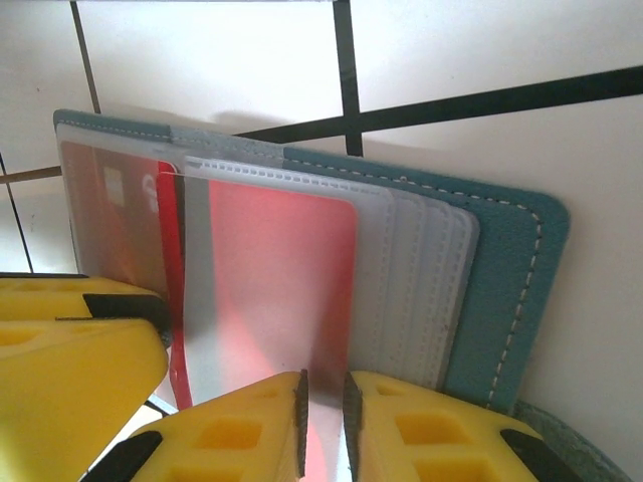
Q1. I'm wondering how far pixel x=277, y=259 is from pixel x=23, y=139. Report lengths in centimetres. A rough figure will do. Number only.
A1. 16

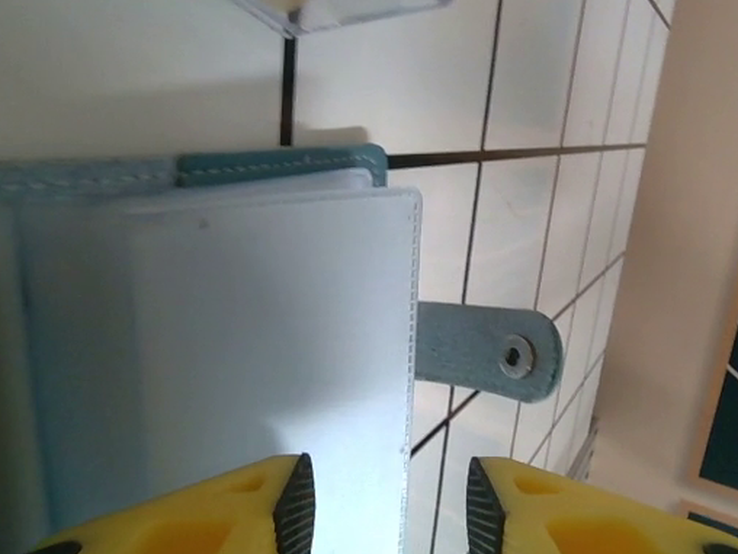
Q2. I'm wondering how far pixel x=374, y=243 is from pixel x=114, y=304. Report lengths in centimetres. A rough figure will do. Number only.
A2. 5

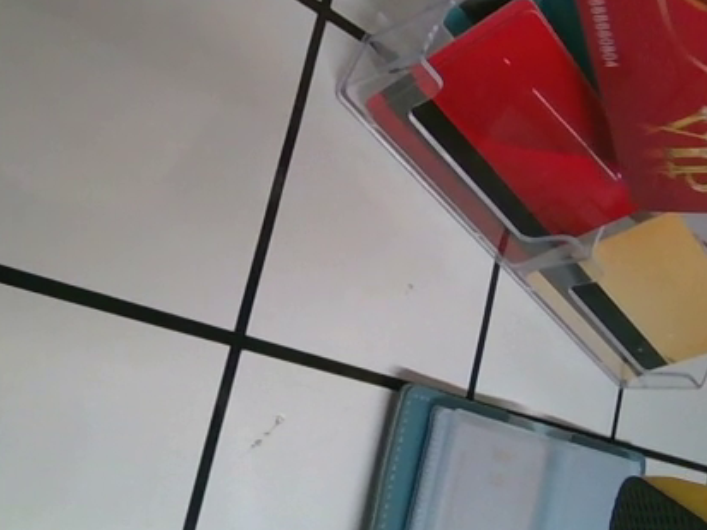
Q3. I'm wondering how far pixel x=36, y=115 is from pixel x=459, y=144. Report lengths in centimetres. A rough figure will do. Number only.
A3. 12

